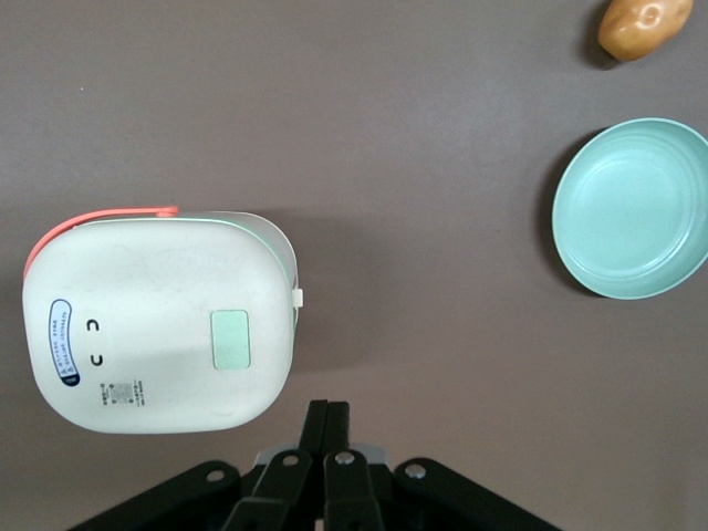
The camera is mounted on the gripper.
In terms of depth, which comes first from the camera: the rice cooker near x=159, y=321 or the point at x=201, y=61? Should be the rice cooker near x=159, y=321.
In terms of depth, which comes first from the camera: the point at x=287, y=53 or the point at x=90, y=249? Should be the point at x=90, y=249.
How far away does the plate near x=636, y=208 sit from the point where this was shot? Give it in centimeters. Looks like 48.1 cm.
Along the viewing direction, how far away is the point at x=365, y=297? Give it in centimeters. About 49.0 cm.
Give an estimate of the distance between the plate near x=636, y=208 and the rice cooker near x=159, y=321. Give it in centimeters. Just about 50.2 cm.
